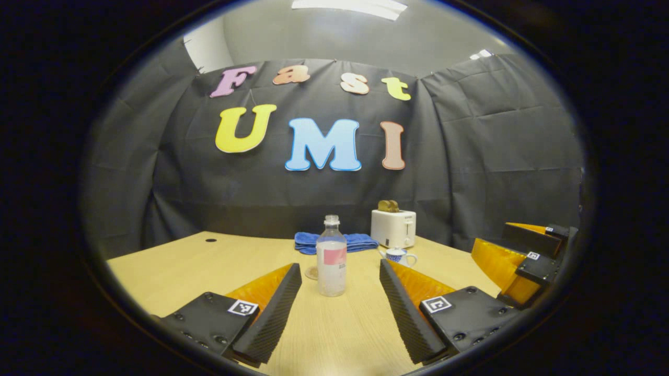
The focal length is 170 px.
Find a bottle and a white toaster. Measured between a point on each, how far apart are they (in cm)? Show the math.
Bottle: at (331, 242), depth ≈ 31.1 cm
White toaster: at (393, 225), depth ≈ 63.5 cm
Gap across the image ≈ 24.9 cm
Depth gap = 63.5 - 31.1 = 32.4 cm
Distance = √(gap across the image² + depth gap²) = √(24.9² + 32.4²) = 40.9 cm
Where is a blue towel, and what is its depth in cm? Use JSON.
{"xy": [358, 241], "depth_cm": 68.3}
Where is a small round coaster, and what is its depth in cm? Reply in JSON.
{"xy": [312, 272], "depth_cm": 43.6}
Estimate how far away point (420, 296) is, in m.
0.074
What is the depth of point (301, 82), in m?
0.819
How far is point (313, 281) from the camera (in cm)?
38.4
